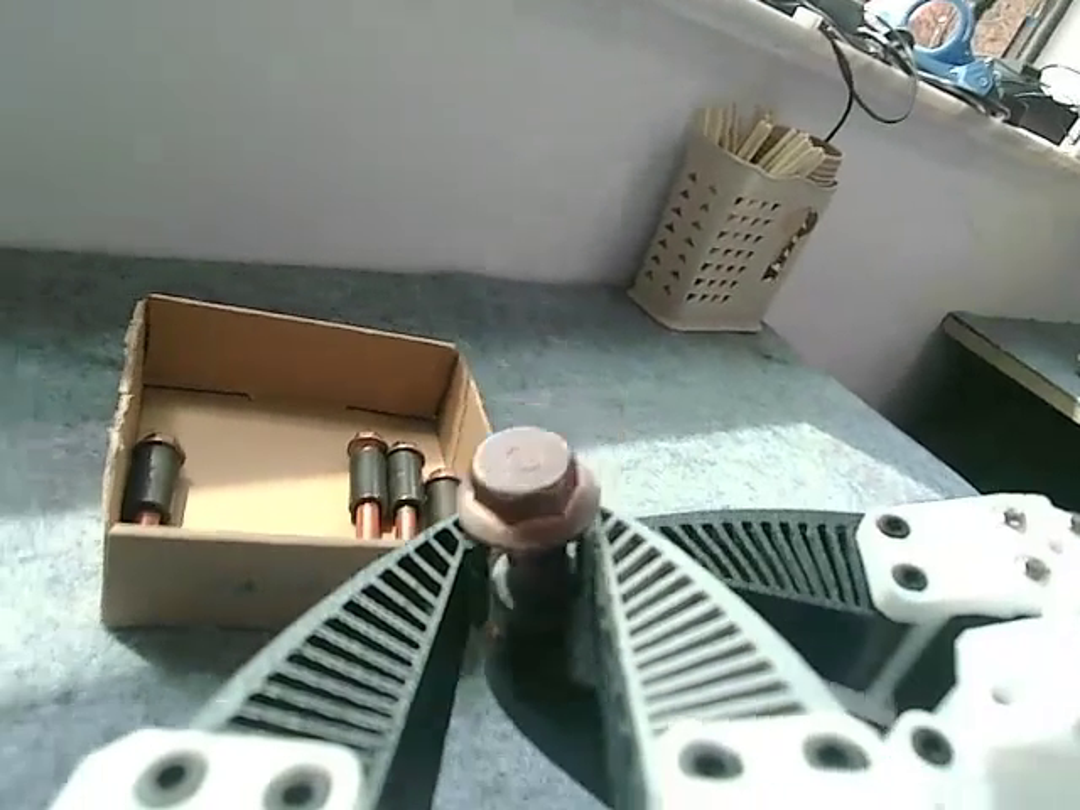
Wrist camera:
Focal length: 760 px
### Bucketing x into two bins where bin 0 is the left half, which does the perforated basket at [733, 228] fall in, column 1 or column 0?
column 1

### Suppose the cardboard box at [264, 395] gets bumped leftward in the photo. Does that move it toward the centre?
no

### Which would be less likely to stick out past the edges of a small coaster if placed on it, the perforated basket at [733, 228] or the bolt at [527, 496]?
the bolt

### Would someone be mistaken to describe the bolt at [527, 496] as bigger than the perforated basket at [733, 228]?
yes

